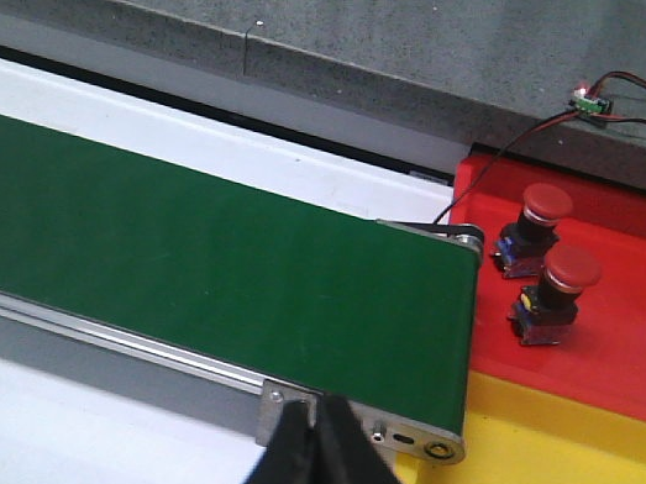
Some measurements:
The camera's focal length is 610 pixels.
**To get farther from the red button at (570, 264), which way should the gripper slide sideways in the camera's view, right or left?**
Left

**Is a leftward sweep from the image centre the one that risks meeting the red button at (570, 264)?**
No

